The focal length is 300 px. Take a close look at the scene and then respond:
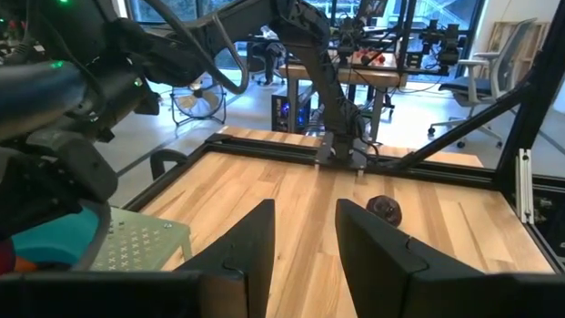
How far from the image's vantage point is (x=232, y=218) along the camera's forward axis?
1.908ft

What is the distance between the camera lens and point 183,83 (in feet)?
1.046

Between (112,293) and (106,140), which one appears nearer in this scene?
(112,293)

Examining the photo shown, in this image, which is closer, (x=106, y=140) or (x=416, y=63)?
(x=106, y=140)

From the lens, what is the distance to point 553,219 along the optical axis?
65.9cm

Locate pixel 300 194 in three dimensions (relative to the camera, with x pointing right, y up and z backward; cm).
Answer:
(4.1, -8.0, -66.0)

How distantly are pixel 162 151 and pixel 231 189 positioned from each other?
222mm

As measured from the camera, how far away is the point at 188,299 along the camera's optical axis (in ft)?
0.113

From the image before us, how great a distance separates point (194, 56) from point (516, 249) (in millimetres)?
602

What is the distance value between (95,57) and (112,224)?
7.70 inches

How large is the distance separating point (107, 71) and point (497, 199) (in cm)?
76.0

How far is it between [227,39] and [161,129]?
3.533 metres

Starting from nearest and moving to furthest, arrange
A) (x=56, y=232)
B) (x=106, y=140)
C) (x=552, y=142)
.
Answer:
1. (x=56, y=232)
2. (x=106, y=140)
3. (x=552, y=142)

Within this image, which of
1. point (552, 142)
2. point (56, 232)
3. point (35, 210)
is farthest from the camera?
point (552, 142)

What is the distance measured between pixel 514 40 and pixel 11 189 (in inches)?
162.17

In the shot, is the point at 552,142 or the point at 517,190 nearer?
the point at 517,190

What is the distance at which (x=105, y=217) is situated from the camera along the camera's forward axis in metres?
0.209

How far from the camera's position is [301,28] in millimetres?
467

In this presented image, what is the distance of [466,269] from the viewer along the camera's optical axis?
60mm

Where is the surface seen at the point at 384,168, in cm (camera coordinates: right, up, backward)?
(25.5, -2.3, -73.5)

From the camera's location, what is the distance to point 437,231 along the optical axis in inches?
21.59

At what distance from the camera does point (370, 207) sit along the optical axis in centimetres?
54.3

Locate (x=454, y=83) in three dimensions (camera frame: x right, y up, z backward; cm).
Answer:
(197.4, 86.6, -335.5)
